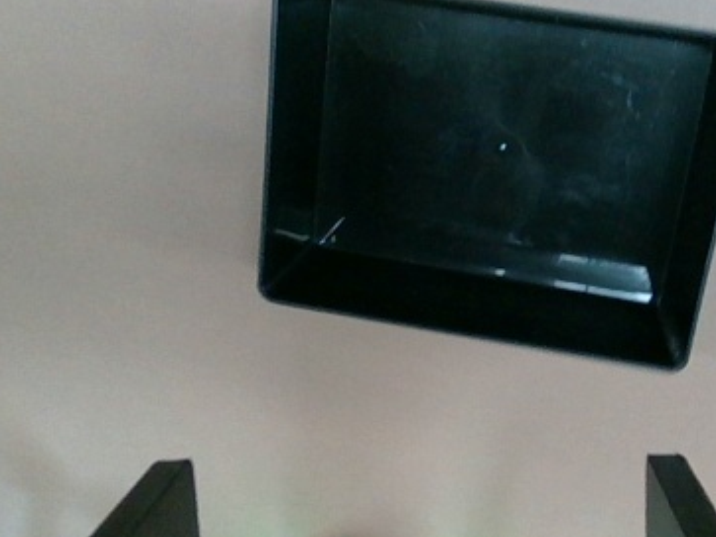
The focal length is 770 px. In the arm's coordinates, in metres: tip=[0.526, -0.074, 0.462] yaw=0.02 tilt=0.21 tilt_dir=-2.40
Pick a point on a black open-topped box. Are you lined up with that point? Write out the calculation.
Black open-topped box: pixel (468, 308)
Where the gripper would land: (545, 117)
Offset right in the image ≈ -0.056 m
Offset up in the image ≈ -0.145 m
Image right, in the arm's axes = (cos(yaw), sin(yaw)) = (cos(0.02), sin(0.02)) = (1.000, 0.020)
Image up, in the arm's axes = (-sin(yaw), cos(yaw)) = (-0.020, 1.000)
Move = offset right × image right + offset up × image up = -0.056 × (1.000, 0.020) + (-0.145) × (-0.020, 1.000) = (-0.053, -0.146) m
Target = tip + move = (0.526, -0.074) + (-0.053, -0.146) = (0.473, -0.220) m
Distance to move = √((-0.053)² + (-0.146)²) = 0.155 m
Lined up (within 0.02 m)? 0.155 ≥ 0.02, so no
